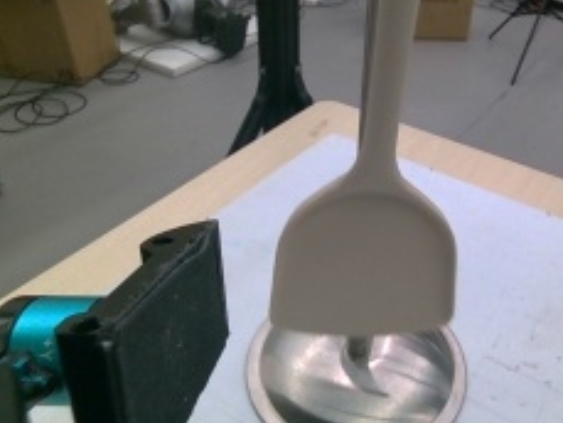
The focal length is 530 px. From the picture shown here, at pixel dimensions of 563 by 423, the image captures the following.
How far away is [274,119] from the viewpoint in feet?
4.71

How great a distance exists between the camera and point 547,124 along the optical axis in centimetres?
194.5

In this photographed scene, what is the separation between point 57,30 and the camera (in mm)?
1969

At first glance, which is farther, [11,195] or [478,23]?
[478,23]

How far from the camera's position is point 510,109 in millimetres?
2045

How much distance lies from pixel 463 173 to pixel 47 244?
3.746 ft

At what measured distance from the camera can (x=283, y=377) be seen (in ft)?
1.14

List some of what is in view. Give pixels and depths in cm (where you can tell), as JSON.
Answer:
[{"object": "spatula", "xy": [362, 247]}, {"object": "stand", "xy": [357, 394], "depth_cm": 33.5}]

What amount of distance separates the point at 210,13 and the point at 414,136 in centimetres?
184.2

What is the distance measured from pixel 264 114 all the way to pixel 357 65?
3.457ft

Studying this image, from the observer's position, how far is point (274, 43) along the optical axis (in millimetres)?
1322

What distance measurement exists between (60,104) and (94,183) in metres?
0.53

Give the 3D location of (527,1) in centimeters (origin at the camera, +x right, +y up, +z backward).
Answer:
(146.4, 126.2, -299.8)

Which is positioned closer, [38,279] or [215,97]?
[38,279]

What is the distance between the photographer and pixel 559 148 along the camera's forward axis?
1796mm

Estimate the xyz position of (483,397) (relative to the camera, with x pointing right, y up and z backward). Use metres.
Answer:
(0.133, -0.123, -0.332)

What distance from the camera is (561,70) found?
7.827ft

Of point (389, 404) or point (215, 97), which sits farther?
point (215, 97)
